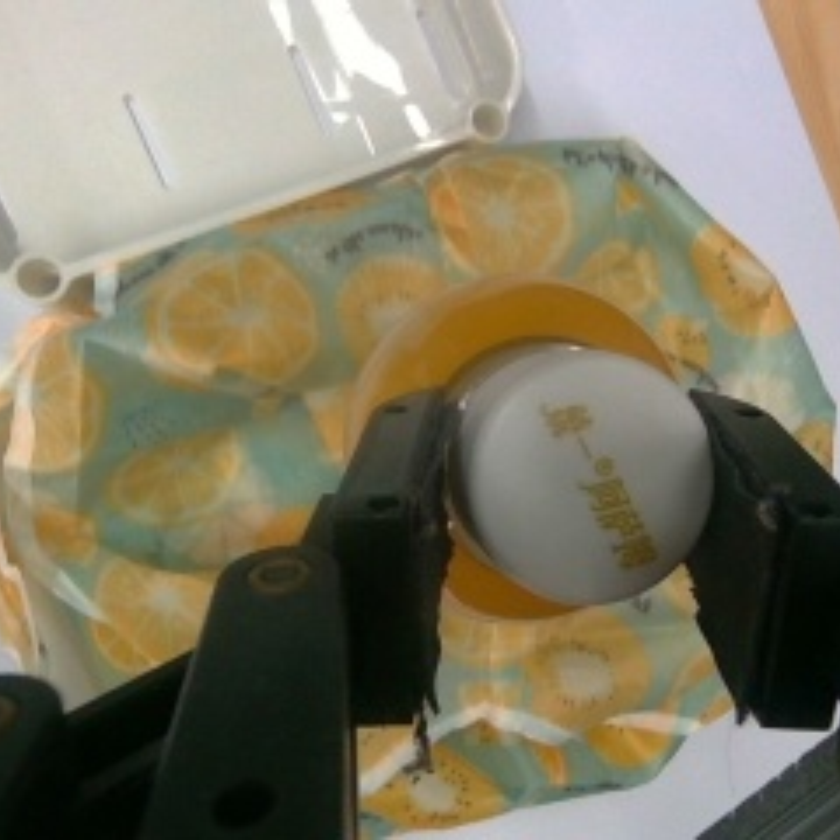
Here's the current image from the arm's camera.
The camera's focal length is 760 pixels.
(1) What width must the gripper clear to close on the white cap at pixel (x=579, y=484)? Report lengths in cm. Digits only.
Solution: 3.1
